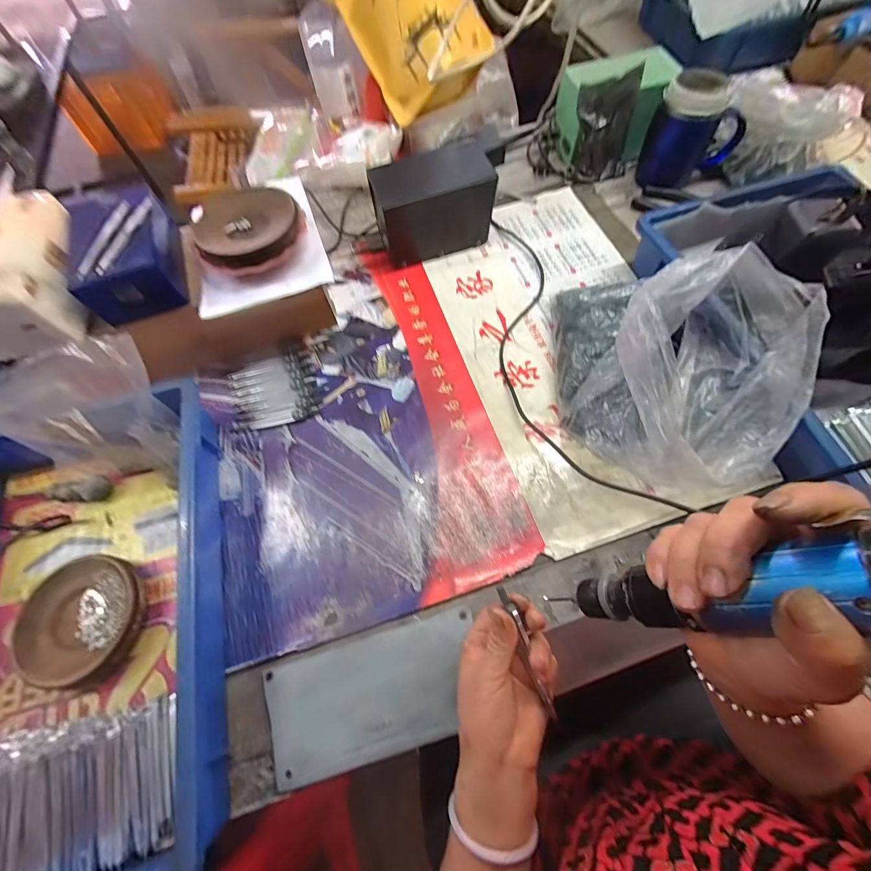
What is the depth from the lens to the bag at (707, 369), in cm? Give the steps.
Edges: (552, 314), (829, 314)
Real size across the view: about 29.9 cm
Size in pixels = 829 - 552 = 277 px
Focal length: about 390 px
Depth = focal length * real size / size in pixels = 390 * 29.9 / 277 = 42.1 cm
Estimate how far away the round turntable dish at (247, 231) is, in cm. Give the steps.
Edges: (191, 230), (302, 230)
Real size across the view: about 13.3 cm
Size in pixels = 302 - 191 = 111 px
Depth = focal length * real size / size in pixels = 390 * 13.3 / 111 = 46.7 cm
